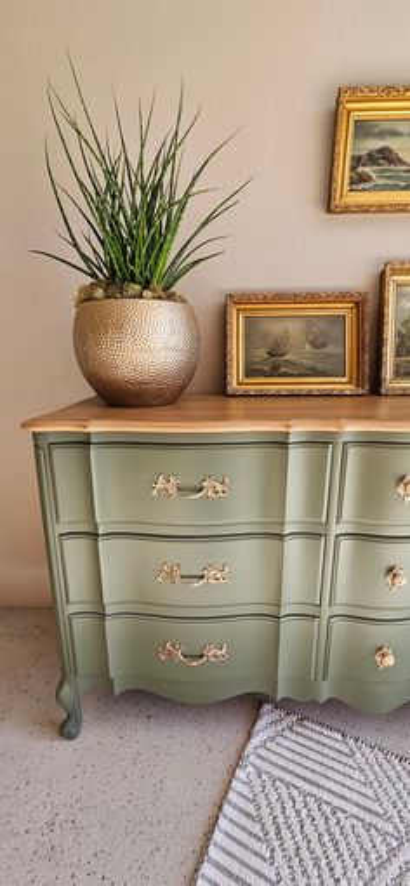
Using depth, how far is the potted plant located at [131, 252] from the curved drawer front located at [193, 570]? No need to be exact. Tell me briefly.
The distance is about 70cm.
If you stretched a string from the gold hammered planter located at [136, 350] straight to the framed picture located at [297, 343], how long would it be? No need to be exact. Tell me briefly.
I'd say 52cm.
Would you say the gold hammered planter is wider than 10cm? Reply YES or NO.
YES
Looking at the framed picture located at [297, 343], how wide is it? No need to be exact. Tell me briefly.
I'd put it at 27cm.
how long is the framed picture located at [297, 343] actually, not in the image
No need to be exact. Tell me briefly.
It's 38cm long.
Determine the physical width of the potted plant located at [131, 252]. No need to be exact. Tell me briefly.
It's about 40cm across.
